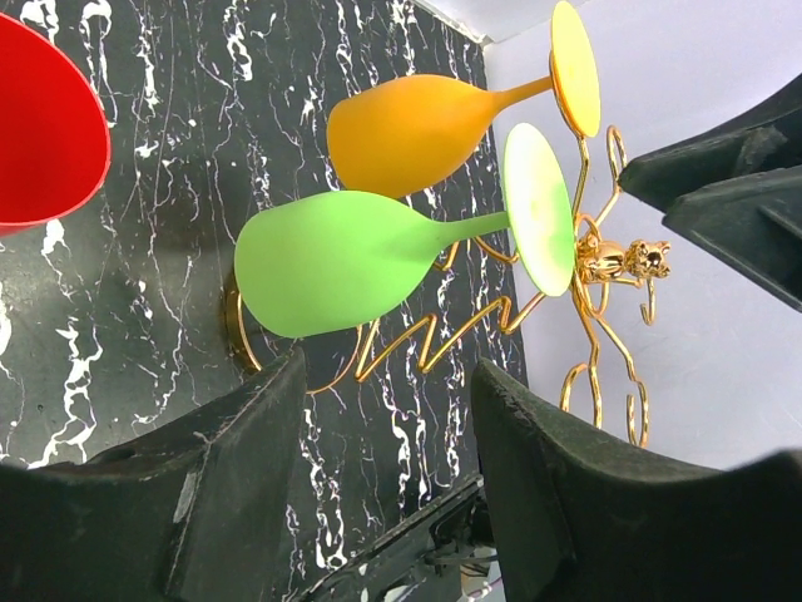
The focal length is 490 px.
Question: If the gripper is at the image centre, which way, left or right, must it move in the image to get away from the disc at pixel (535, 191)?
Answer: Left

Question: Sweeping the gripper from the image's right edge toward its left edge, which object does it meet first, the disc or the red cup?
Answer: The disc

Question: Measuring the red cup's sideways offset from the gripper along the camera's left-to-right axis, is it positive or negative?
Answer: Negative

